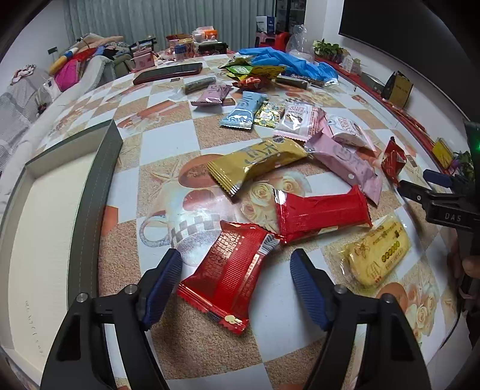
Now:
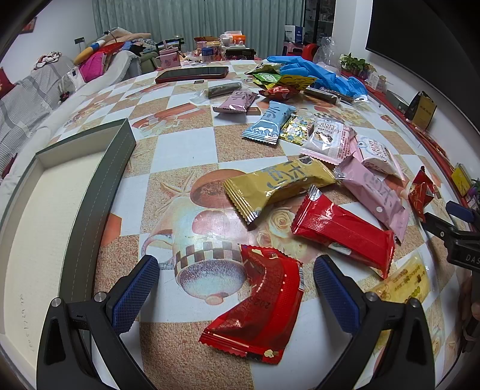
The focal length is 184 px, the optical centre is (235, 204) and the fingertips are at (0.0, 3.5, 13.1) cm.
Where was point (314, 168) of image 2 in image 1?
[286, 145]
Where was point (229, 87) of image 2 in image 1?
[204, 82]
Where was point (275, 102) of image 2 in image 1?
[248, 91]
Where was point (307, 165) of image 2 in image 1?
[280, 143]
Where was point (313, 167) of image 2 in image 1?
[285, 145]
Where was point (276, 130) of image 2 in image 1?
[250, 116]
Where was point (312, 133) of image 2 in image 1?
[283, 116]
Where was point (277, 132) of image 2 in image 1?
[251, 118]
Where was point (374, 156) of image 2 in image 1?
[343, 131]
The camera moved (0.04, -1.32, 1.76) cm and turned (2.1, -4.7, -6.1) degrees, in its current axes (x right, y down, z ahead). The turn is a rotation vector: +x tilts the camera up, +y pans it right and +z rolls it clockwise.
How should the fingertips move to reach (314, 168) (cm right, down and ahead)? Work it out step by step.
Same point in image 1: (286, 145)
Lens distortion: small
Corrected for the turn = (286, 145) rotated by (-2.1, 4.7, 6.1) degrees = (308, 157)
Shift in y = 157 − 168 = -11 px
Pixels from centre = 157 − 204 = -47 px
Depth = (focal length × move down − pixels from centre × move ahead) / shift = (184 × (-1.32) − (-47) × 1.76) / (-11) = (-242.88 − (-82.72)) / (-11) = -160.16 / (-11) = 14.6 cm
Right of the camera ≈ 6.7 cm
Down from the camera ≈ -3.1 cm
Offset = (right, down, depth) − fingertips = (6.7, -3.1, 14.6) − (0.0, 3.5, 13.1) = (6.7, -6.6, 1.5) cm
Between the fingers? no
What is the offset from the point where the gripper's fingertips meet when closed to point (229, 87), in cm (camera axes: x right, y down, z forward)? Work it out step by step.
Same point in image 1: (204, 82)
Lens distortion: too large to triangulate
Depth by eye ≈ 24.5 cm
Right of the camera ≈ -1.0 cm
Down from the camera ≈ -18.3 cm
Offset = (right, down, depth) − fingertips = (-1.0, -18.3, 24.5) − (0.0, 3.5, 13.1) = (-1.0, -21.8, 11.4) cm
Between the fingers? no
